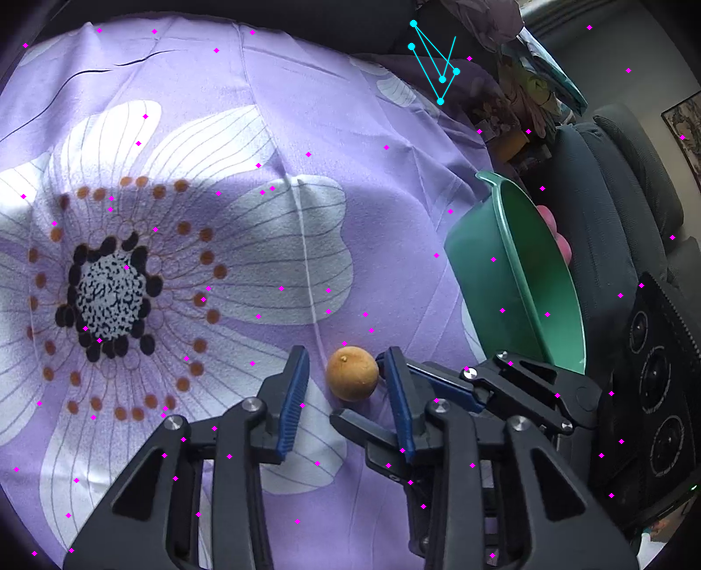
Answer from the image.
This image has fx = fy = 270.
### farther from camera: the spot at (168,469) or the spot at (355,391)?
the spot at (355,391)

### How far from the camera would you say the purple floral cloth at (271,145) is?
4.9 in

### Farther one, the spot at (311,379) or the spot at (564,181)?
the spot at (564,181)

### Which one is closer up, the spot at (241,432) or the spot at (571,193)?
the spot at (241,432)

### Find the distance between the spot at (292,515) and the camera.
3.6 in

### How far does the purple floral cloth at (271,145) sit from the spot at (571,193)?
31.9 in

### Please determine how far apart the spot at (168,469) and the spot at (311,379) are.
3.3 in

